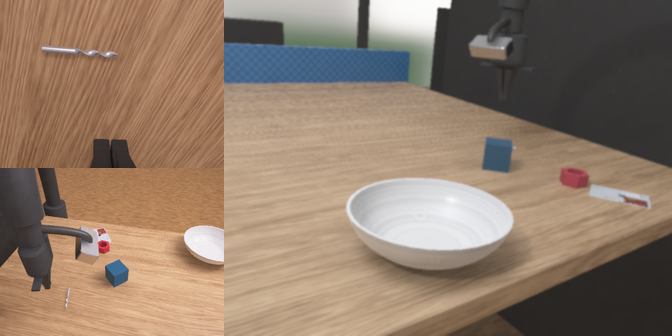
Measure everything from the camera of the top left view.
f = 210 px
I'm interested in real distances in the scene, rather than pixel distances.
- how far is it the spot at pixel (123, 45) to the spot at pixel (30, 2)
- About 8cm.
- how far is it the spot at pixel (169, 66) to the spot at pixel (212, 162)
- About 13cm.
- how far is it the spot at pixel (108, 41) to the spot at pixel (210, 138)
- About 15cm.
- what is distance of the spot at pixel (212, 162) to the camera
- About 24cm.
